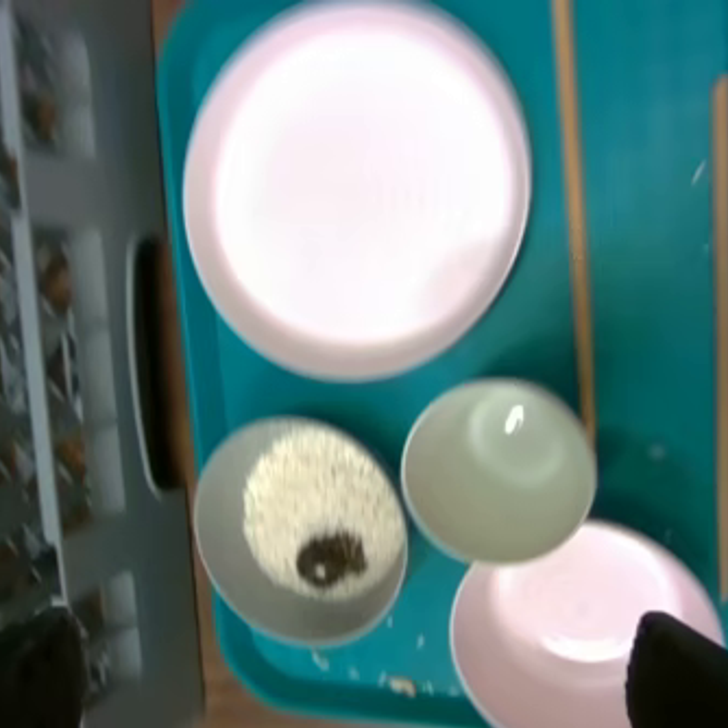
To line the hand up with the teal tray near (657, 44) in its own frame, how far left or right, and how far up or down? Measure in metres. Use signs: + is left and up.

(-0.134, 0.081)

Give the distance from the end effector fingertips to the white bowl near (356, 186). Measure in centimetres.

30.9

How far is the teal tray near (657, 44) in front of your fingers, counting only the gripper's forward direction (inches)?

11.1

